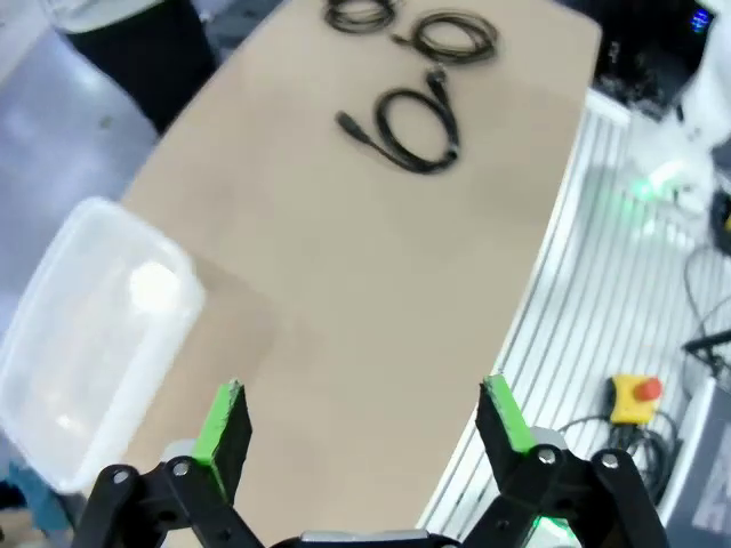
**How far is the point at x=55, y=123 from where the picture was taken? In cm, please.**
The point at x=55, y=123 lies at roughly 173.6 centimeters from the camera.

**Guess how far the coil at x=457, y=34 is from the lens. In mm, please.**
The depth of the coil at x=457, y=34 is 641 millimeters.

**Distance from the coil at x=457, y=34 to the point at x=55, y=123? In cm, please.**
Between the point at x=55, y=123 and the coil at x=457, y=34, the distance is 223.6 centimeters.

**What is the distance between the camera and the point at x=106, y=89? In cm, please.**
The point at x=106, y=89 appears at a camera distance of 176.3 centimeters.

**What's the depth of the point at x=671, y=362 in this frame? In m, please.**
The estimated depth of the point at x=671, y=362 from the camera is 0.613 meters.

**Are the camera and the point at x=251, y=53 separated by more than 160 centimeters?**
no

